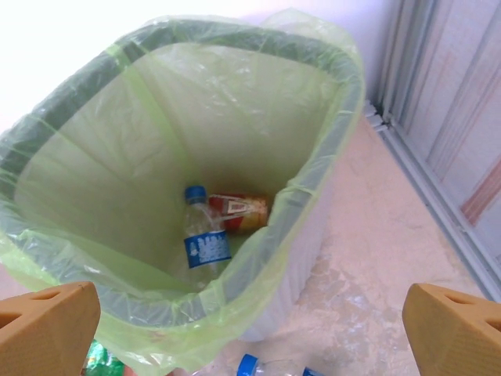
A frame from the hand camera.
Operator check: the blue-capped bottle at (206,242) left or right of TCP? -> With respect to the fingers, the blue-capped bottle at (206,242) is located on the left.
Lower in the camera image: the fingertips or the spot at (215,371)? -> In the camera image, the spot at (215,371) appears lower than the fingertips.
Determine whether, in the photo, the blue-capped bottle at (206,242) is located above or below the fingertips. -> In the photo, the blue-capped bottle at (206,242) is above the fingertips.
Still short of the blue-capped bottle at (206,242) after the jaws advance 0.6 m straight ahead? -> No.
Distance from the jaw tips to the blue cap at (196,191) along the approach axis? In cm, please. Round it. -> The approach depth from the fingertips to the blue cap at (196,191) is about 33 cm.
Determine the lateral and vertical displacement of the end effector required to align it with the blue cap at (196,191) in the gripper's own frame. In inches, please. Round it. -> To line the gripper up with the blue cap at (196,191) in its own frame, it should move 3 in left and 5 in down.
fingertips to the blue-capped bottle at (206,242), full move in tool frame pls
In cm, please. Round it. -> Measured from the fingertips in the end effector's frame, the blue-capped bottle at (206,242) lies 6 cm left, 18 cm down and 27 cm forward.
